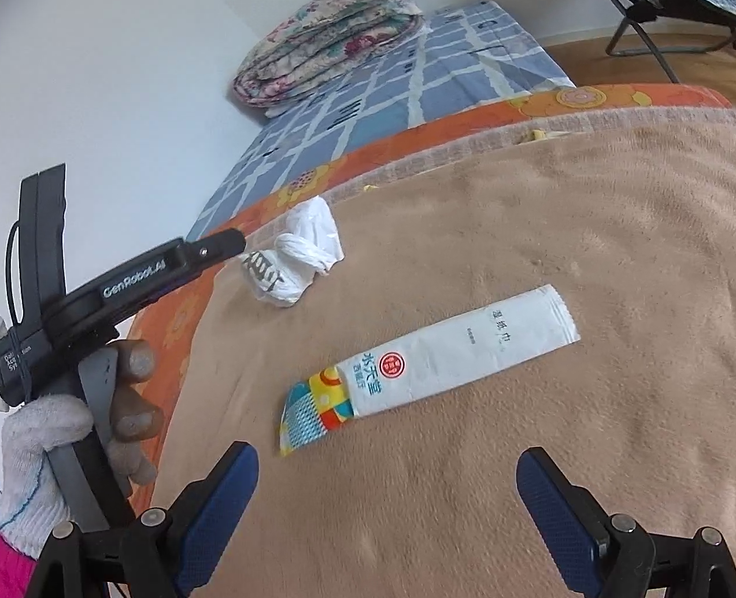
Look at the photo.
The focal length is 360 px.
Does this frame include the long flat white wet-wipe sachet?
Yes.
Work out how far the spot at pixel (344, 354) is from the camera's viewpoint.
Approximately 9.7 inches.
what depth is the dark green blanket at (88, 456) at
I can't spot any dark green blanket.
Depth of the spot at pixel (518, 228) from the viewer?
Approximately 8.8 inches.
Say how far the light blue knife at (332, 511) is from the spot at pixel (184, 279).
This image doesn't seem to have a light blue knife in it.
